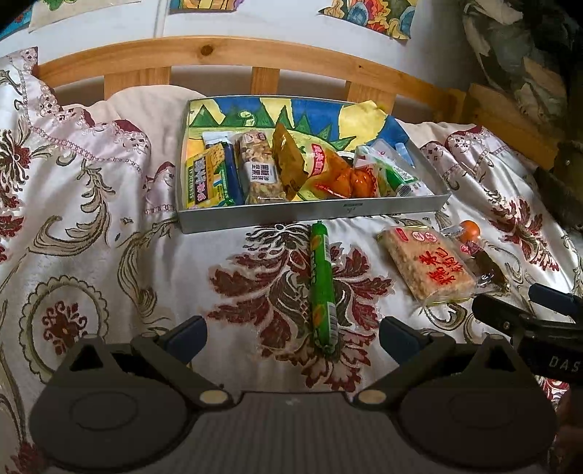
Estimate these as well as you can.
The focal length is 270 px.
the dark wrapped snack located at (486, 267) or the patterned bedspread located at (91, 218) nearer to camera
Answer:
the patterned bedspread
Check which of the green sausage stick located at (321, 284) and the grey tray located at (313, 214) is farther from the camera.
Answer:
the grey tray
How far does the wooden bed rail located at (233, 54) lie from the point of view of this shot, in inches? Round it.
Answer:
14 inches
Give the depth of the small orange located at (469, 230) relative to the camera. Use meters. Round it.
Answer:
0.29 meters
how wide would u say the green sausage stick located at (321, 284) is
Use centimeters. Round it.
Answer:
2 centimeters
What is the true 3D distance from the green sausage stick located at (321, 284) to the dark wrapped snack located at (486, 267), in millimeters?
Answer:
190 millimeters
